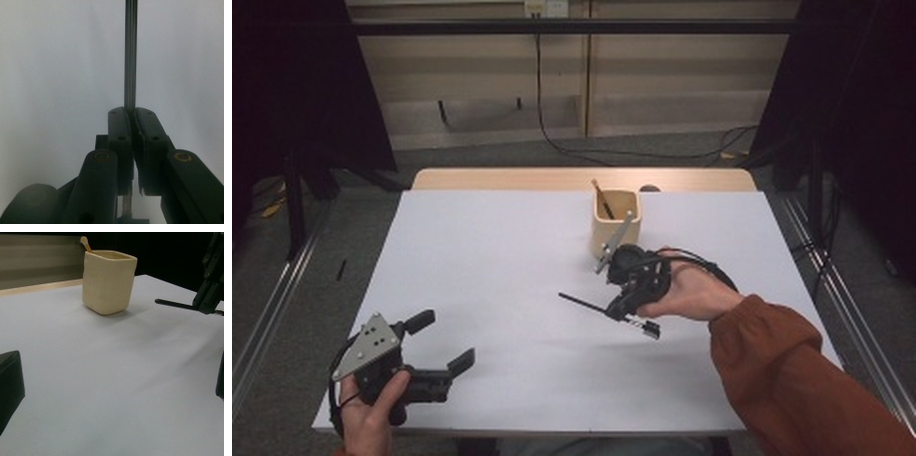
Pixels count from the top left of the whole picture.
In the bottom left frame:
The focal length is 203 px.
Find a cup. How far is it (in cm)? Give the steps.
Pixel: (109, 282)
Opposite edges: (83, 281), (132, 284)
Apparent size = sqrt((132 - 83)**2 + (284 - 281)**2) = 49 px
Real size ~ 9.6 cm
Depth = focal length * real size / apparent size = 203 * 9.6 / 49 = 39.8 cm
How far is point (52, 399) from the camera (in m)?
0.22
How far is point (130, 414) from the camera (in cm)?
21.6
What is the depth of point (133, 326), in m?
0.39
